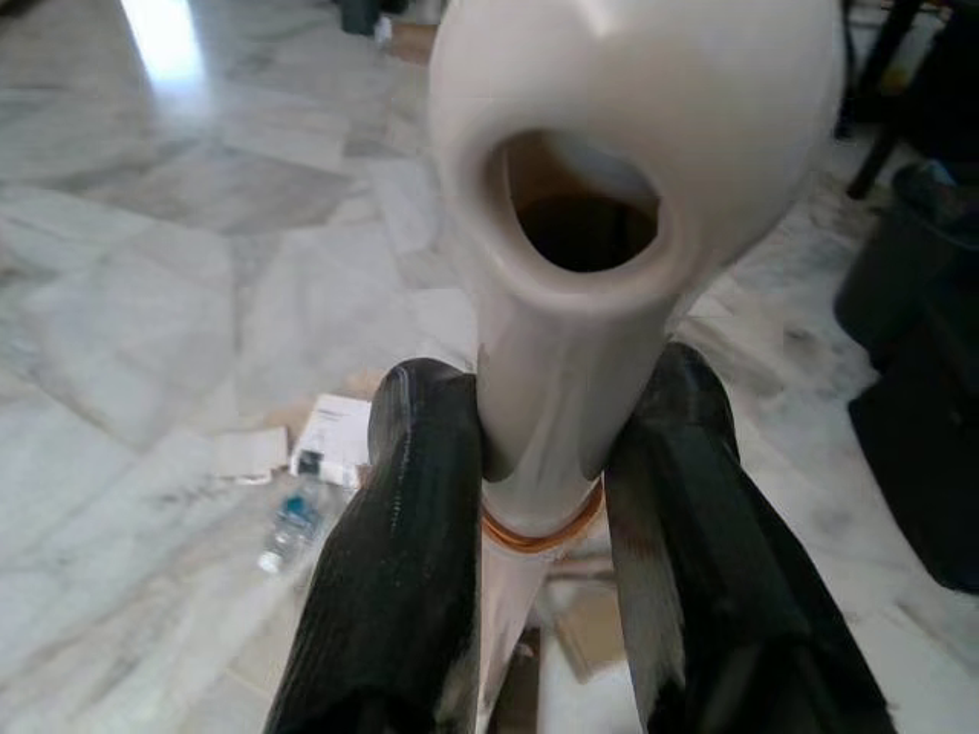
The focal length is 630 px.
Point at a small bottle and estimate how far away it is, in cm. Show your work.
Pixel: (297, 519)
Edge pixels: (274, 572), (313, 484)
Size in pixels = √((313 − 274)² + (572 − 484)²) = 96 px
Physical size ≈ 12.3 cm
Depth = focal length × physical size ÷ size in pixels = 630 × 12.3 ÷ 96 = 80.7 cm
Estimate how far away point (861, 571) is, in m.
0.876
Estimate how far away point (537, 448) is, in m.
0.081
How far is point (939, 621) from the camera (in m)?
0.845
